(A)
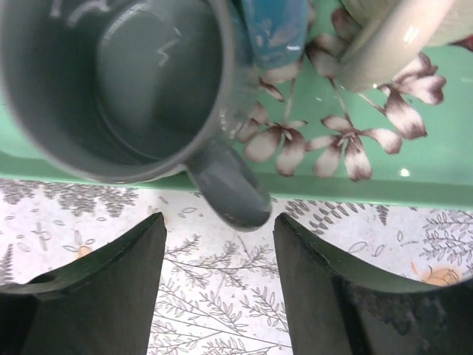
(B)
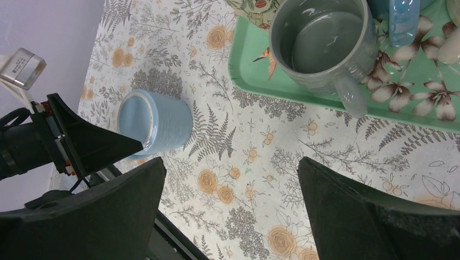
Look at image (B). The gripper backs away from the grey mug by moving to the left.
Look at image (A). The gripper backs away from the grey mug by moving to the right.
